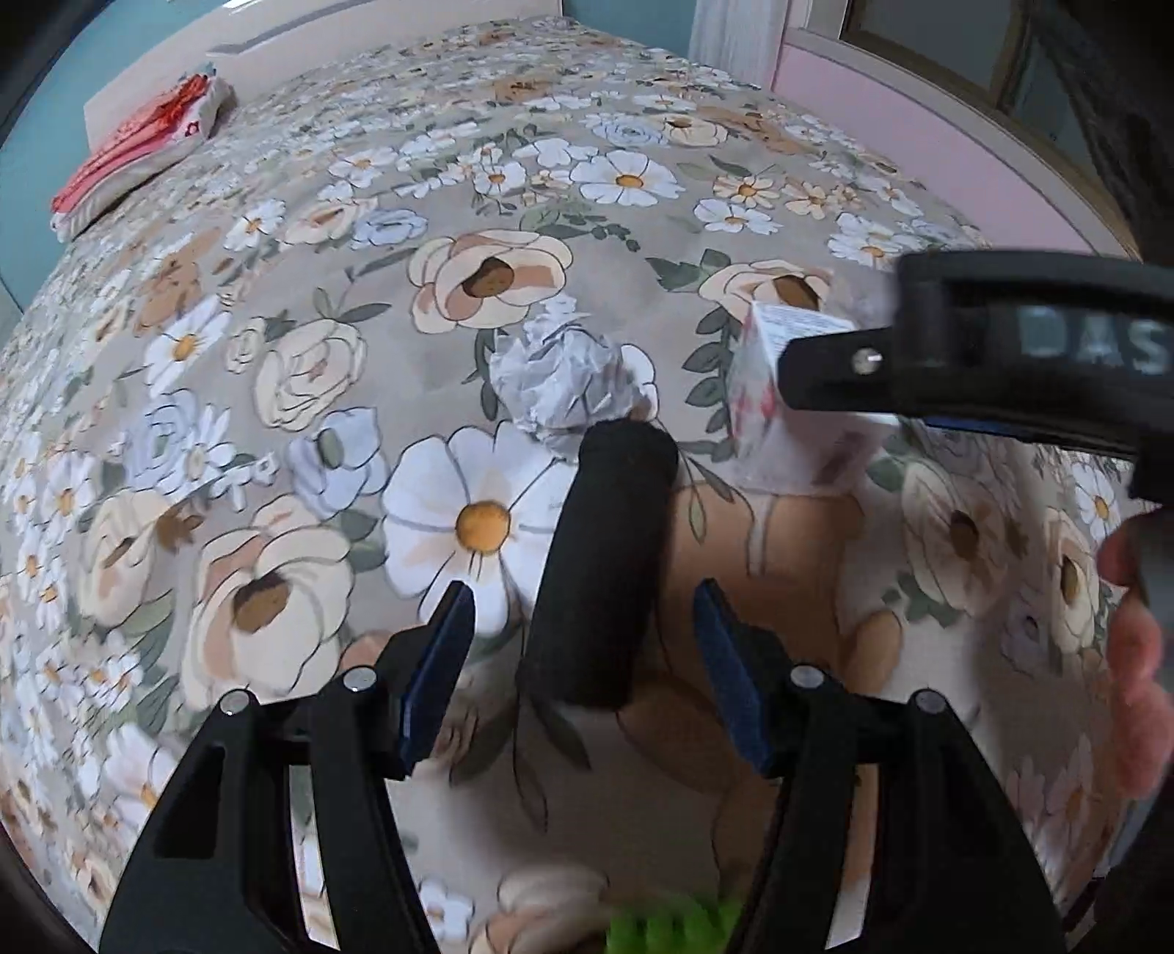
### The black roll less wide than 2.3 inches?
Yes.

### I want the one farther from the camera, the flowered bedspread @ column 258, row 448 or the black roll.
flowered bedspread

